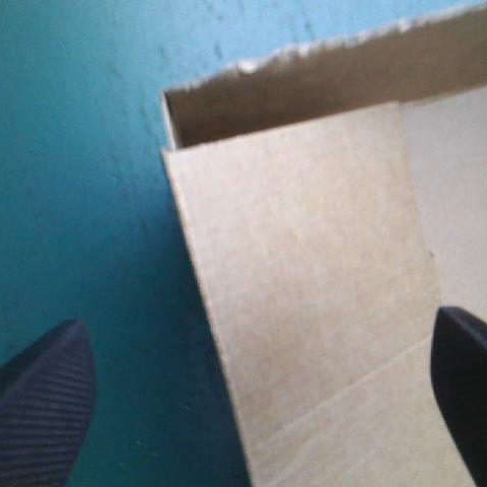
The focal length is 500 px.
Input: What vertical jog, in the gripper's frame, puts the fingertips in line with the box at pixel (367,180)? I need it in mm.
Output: 24 millimetres up
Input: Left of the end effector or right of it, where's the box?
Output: right
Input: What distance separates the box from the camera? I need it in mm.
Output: 168 millimetres
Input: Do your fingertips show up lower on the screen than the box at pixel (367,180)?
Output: yes
